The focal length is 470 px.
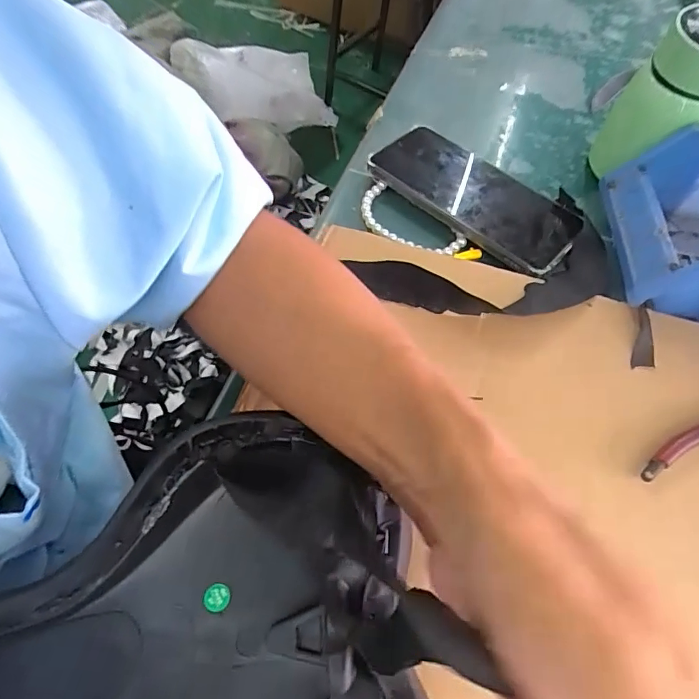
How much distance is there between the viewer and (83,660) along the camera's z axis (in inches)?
7.71

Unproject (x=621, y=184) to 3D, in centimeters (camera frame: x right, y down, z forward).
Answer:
(19.9, -12.1, 33.0)

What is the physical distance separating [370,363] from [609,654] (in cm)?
11.1

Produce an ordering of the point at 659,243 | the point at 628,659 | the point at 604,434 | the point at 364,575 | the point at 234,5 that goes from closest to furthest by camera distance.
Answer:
the point at 628,659 < the point at 364,575 < the point at 604,434 < the point at 659,243 < the point at 234,5

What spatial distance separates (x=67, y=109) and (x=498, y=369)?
241 mm

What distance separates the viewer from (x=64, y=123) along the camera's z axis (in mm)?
175

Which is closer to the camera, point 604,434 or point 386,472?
point 386,472

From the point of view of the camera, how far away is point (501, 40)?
1.628 ft

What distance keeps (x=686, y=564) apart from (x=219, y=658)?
0.220 m

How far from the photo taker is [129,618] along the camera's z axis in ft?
0.660

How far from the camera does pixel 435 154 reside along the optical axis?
1.211ft

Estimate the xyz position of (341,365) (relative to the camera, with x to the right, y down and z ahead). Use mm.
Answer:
(-3, 6, 191)

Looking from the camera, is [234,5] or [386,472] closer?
[386,472]

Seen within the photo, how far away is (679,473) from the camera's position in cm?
25.0

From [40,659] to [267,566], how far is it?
90mm

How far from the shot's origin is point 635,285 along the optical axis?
289 mm

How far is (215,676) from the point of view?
19.5 centimetres

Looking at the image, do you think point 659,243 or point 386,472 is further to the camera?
point 659,243

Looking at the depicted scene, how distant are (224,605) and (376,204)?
0.289 meters

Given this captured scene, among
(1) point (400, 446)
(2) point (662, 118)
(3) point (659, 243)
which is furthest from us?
(2) point (662, 118)

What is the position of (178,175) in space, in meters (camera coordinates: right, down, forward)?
(-0.068, -0.070, 0.188)

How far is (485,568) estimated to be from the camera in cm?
11.9

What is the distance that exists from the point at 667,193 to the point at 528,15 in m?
0.461
